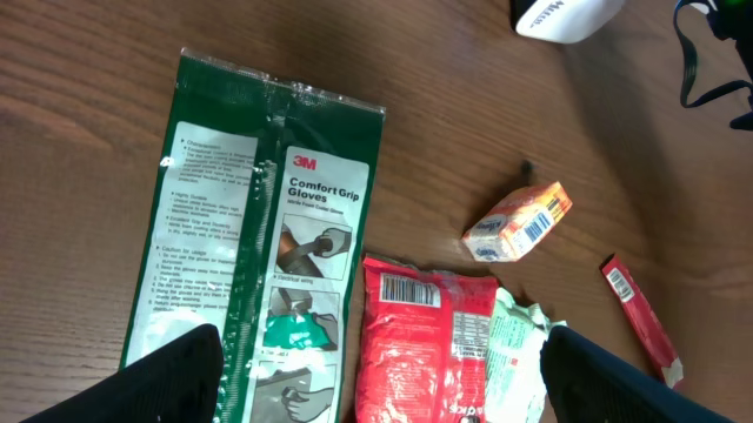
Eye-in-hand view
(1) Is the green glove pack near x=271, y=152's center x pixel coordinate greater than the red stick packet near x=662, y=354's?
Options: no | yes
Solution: no
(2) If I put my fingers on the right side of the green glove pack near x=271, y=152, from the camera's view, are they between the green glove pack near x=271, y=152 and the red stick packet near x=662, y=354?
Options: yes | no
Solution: yes
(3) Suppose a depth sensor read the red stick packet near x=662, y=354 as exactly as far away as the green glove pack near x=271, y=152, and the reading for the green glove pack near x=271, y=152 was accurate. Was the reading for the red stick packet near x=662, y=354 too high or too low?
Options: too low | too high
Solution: too low
